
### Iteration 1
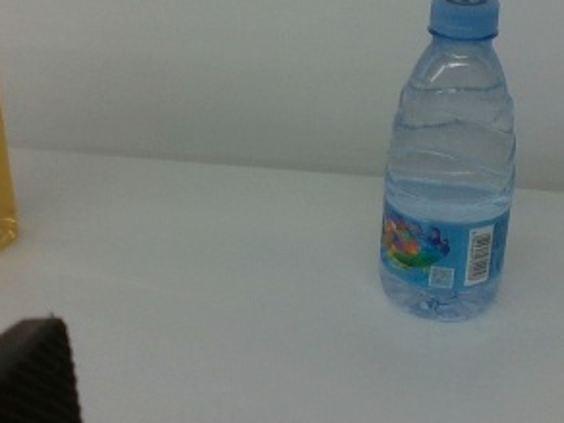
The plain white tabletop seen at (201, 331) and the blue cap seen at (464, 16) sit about 20.7 centimetres from each other.
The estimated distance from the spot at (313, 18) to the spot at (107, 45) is 16.0 centimetres.
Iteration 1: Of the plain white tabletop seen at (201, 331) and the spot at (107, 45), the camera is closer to the plain white tabletop seen at (201, 331).

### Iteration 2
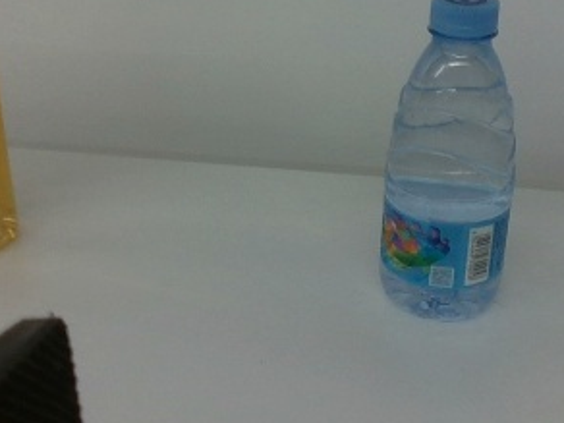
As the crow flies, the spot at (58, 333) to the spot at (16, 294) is 38.3 centimetres.
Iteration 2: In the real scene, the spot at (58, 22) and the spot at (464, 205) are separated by 37.1 centimetres, point to point.
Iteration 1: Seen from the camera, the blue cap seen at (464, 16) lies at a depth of 41.7 centimetres.
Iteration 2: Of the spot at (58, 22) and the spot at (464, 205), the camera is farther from the spot at (58, 22).
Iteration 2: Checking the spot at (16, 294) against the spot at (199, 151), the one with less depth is the spot at (16, 294).
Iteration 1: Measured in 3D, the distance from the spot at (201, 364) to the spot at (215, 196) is 18.0 centimetres.
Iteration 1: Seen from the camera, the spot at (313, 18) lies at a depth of 63.2 centimetres.
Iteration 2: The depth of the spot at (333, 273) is 51.1 centimetres.
